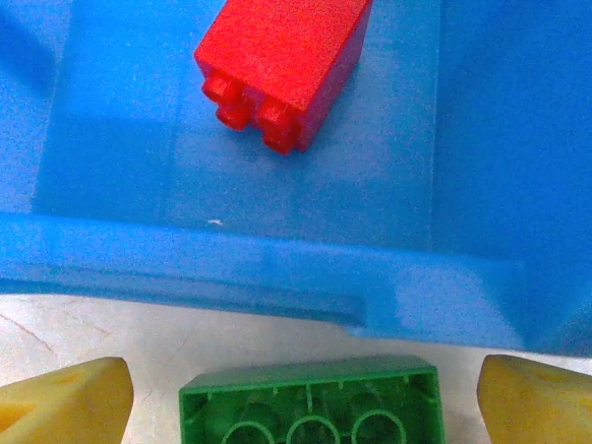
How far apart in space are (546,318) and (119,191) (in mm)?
118

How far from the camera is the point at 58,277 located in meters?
0.07

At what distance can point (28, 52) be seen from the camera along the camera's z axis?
0.13 meters

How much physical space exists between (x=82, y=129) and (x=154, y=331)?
0.07 meters

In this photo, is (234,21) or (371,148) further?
(371,148)

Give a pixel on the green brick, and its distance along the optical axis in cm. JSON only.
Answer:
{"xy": [311, 420], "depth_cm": 9.5}

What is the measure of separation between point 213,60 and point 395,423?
10.1 centimetres

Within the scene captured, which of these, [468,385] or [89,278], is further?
[468,385]

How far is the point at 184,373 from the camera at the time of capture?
0.12m

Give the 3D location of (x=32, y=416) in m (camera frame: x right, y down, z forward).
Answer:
(-0.043, 0.032, 0.064)

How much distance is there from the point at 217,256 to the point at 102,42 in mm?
109

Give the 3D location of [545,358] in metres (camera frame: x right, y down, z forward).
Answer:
(0.074, 0.041, 0.116)

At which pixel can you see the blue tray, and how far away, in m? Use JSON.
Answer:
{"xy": [235, 272], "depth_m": 0.069}

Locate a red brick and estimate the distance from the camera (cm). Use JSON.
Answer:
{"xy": [285, 54], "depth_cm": 9.7}

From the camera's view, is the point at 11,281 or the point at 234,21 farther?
the point at 234,21

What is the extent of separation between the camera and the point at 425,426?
9.9cm

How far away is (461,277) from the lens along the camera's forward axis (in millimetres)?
67

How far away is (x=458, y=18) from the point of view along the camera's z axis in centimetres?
12.0

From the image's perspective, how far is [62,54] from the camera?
13.7cm

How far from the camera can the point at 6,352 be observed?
0.12 m
